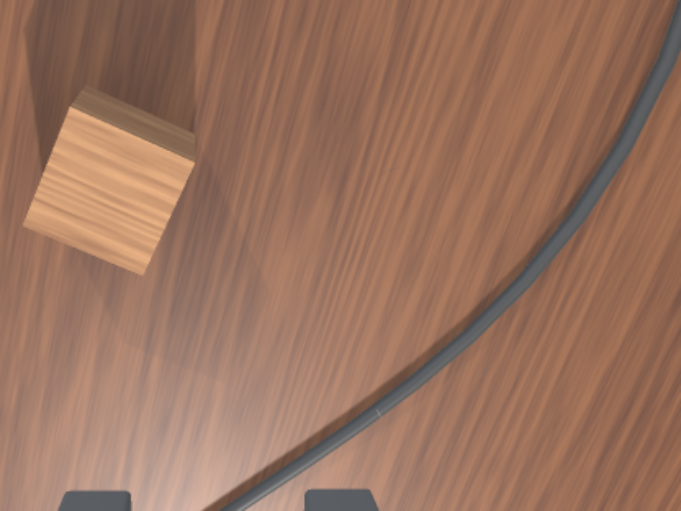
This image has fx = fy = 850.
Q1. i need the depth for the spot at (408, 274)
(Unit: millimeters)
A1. 244 millimetres

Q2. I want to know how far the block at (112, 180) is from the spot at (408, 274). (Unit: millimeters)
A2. 92 millimetres

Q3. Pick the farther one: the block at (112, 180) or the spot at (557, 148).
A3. The spot at (557, 148)

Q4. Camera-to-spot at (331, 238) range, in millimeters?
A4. 237 millimetres

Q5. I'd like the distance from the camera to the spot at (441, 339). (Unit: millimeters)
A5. 253 millimetres

